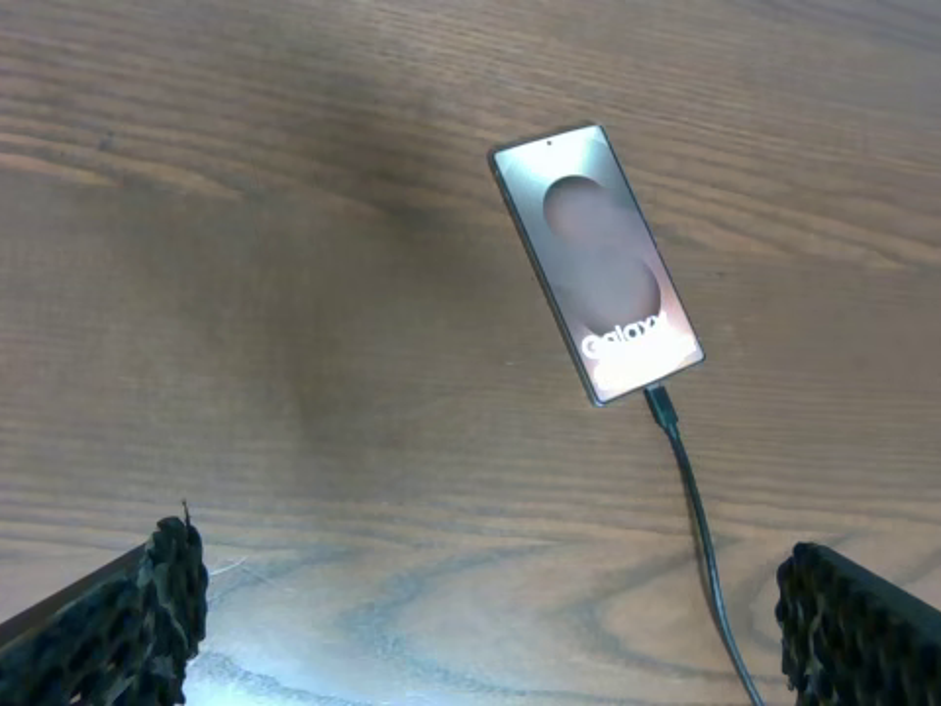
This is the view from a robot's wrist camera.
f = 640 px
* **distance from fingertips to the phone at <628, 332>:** 29.1 cm.
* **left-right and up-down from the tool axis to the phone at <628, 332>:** 7.2 cm to the right; 8.1 cm down.
